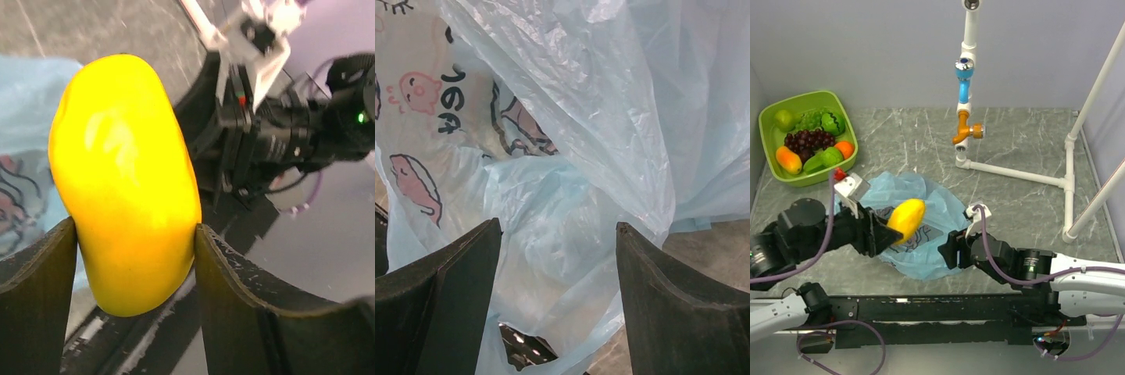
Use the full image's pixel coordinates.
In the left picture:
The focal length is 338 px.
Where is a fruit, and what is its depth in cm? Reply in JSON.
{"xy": [127, 180], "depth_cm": 13.3}
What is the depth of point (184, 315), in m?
0.445
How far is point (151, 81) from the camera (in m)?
0.147
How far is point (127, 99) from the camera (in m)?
0.138
